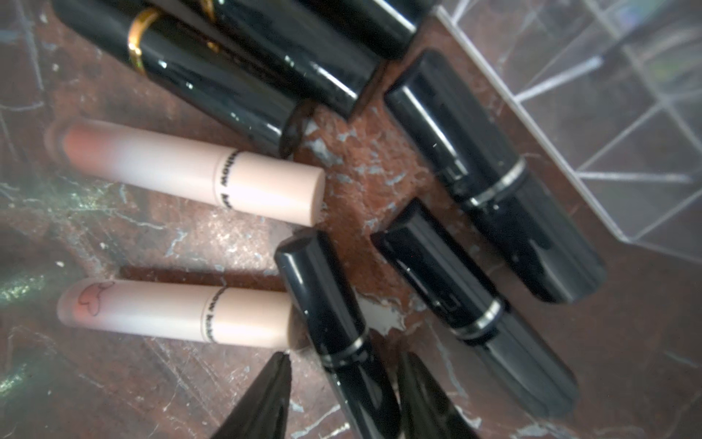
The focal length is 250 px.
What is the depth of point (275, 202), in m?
0.07
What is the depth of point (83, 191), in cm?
10.3
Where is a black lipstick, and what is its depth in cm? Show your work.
Pixel: (308, 262)
Edges: (316, 349), (366, 326)
Apparent span = √((366 − 316)² + (349 − 326)²) = 55 px
Actual span ≈ 1.8 cm
Distance = focal length × actual span ÷ apparent span = 250 × 1.8 ÷ 55 = 8.2 cm
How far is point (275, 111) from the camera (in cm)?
7.1
